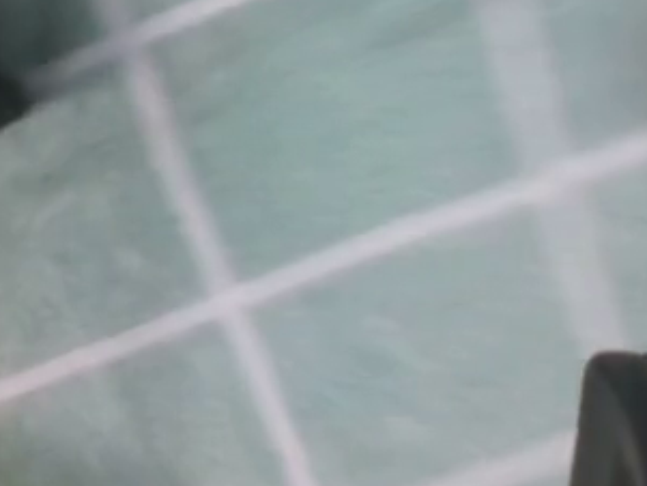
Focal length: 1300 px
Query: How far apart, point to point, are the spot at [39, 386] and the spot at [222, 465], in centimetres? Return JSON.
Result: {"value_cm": 3.0}
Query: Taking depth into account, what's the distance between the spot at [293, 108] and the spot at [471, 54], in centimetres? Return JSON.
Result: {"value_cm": 2.5}
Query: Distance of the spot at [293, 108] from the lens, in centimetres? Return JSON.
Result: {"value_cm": 18.0}
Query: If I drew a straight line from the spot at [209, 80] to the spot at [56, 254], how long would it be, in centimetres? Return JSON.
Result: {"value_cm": 3.4}
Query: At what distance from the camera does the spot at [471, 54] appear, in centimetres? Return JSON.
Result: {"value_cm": 17.7}
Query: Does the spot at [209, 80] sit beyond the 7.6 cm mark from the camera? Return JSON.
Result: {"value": true}
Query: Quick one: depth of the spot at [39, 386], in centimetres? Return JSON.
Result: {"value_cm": 19.3}
